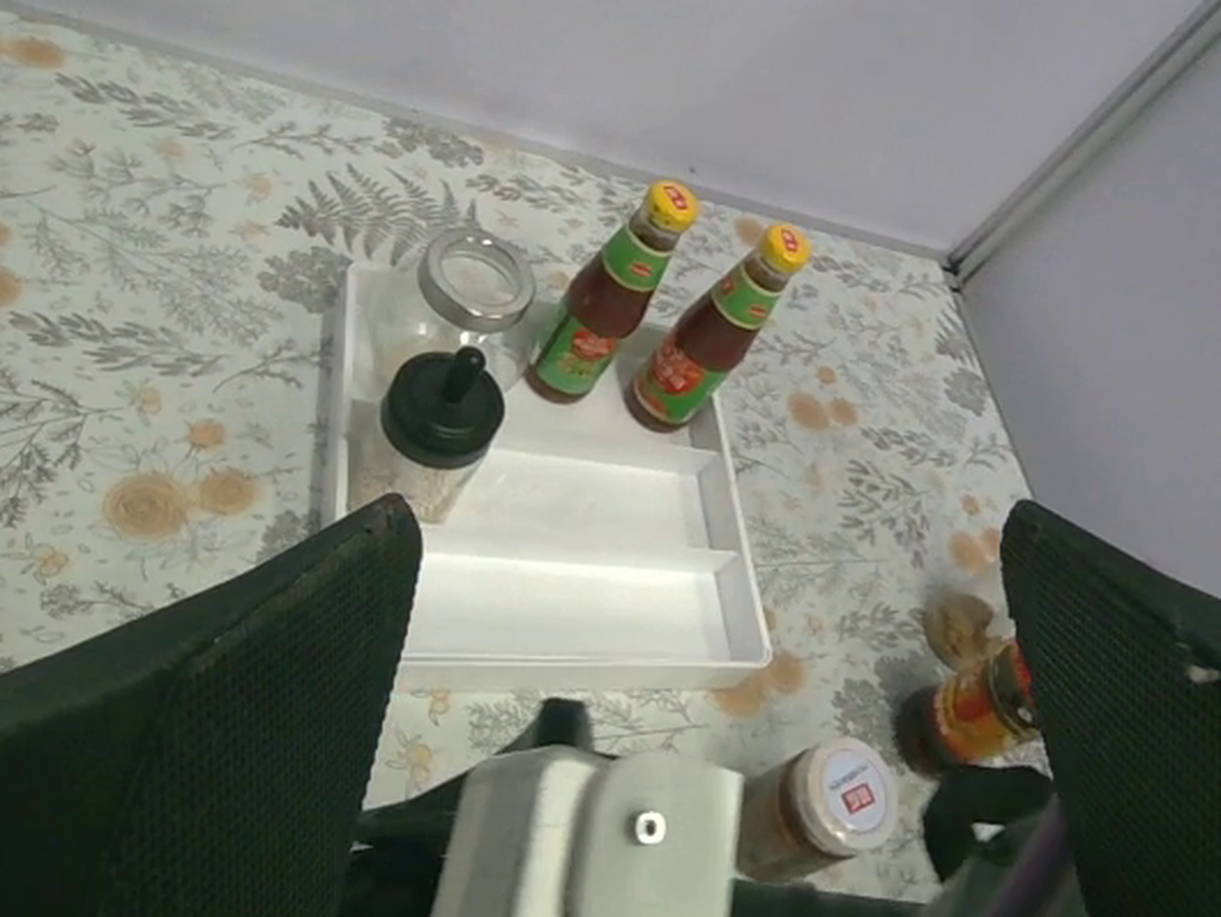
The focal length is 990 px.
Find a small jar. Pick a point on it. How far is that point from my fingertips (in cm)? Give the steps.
Where the fingertips would meet: at (713, 523), depth ≈ 14.9 cm
Small jar: at (821, 802), depth ≈ 52.6 cm
Ahead = object depth − fingertip depth = 52.6 − 14.9 = 37.7 cm
Right of the fingertips ≈ 5.2 cm
Down from the fingertips ≈ 19.6 cm
Total distance = √(ahead² + right² + down²) = √(37.7² + 5.2² + 19.6²) = 42.8 cm
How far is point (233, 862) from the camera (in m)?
0.092
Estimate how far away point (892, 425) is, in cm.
89.1
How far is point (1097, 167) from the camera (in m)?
1.011
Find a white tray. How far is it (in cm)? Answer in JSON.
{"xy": [584, 584], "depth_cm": 63.8}
